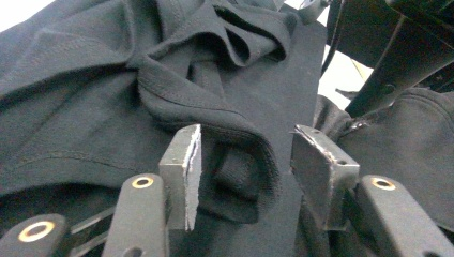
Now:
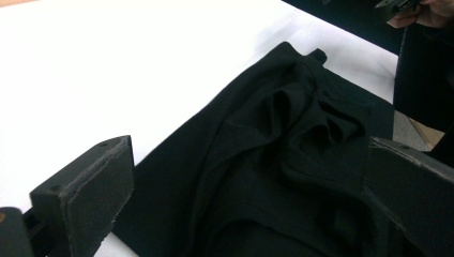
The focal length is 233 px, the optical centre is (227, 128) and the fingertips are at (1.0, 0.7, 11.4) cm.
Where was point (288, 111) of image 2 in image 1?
[160, 16]
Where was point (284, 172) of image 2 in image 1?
[145, 103]
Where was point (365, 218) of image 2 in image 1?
[264, 158]
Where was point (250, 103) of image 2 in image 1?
[101, 6]
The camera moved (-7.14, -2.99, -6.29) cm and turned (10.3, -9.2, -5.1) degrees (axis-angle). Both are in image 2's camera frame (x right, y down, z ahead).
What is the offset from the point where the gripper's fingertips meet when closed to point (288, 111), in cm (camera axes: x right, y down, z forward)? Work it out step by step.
Match in image 1: (160, 16)
Lens distortion: small
Corrected for the turn = (160, 16) rotated by (-10.3, 9.2, 5.1) degrees = (210, 63)
Disparity in x = 210 − 288 = -78 px
Pixels from centre = 210 − 227 = -17 px
Depth = (focal length × move right − pixels from centre × move ahead) / disparity = (233 × (-7.14) − (-17) × (-6.29)) / (-78) = (-1663.62 − 106.93) / (-78) = -1770.55 / (-78) = 22.7 cm
Right of the camera = (x − centre x) × depth / focal length = (288 − 227) × 22.7 / 233 = 5.9 cm
Down from the camera = (y − centre y) × depth / focal length = (111 − 128) × 22.7 / 233 = -1.7 cm
Offset = (right, down, depth) − fingertips = (5.9, -1.7, 22.7) − (1.0, 0.7, 11.4) = (4.9, -2.4, 11.3) cm
Would the fingertips close on that exact spot? no
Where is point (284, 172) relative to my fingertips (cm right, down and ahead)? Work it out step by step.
Match in image 1: (145, 103)
Lens distortion: small
Corrected for the turn = (145, 103) rotated by (-10.3, 9.2, 5.1) degrees = (186, 140)
Disparity in x = 186 − 284 = -98 px
Pixels from centre = 186 − 227 = -41 px
Depth = (focal length × move right − pixels from centre × move ahead) / disparity = (233 × (-7.14) − (-41) × (-6.29)) / (-98) = (-1663.62 − 257.89) / (-98) = -1921.51 / (-98) = 19.6 cm
Right of the camera = (x − centre x) × depth / focal length = (284 − 227) × 19.6 / 233 = 4.8 cm
Down from the camera = (y − centre y) × depth / focal length = (172 − 128) × 19.6 / 233 = 3.7 cm
Offset = (right, down, depth) − fingertips = (4.8, 3.7, 19.6) − (1.0, 0.7, 11.4) = (3.8, 3.0, 8.2) cm
Would the fingertips close on that exact spot? no
